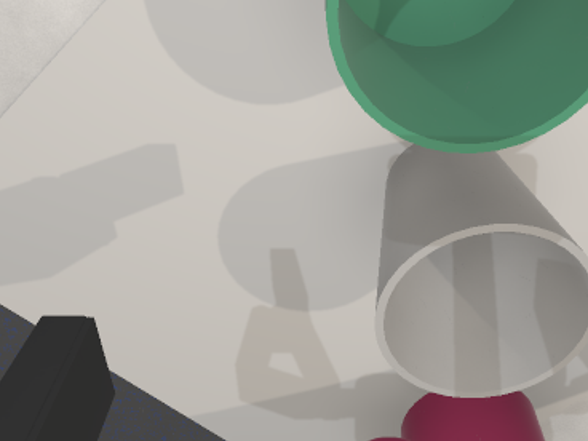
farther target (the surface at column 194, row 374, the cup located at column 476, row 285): the surface at column 194, row 374
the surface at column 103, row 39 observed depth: 261 millimeters
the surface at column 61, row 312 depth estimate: 338 millimeters
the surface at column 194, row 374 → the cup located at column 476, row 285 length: 163 millimeters
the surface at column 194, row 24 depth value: 256 millimeters
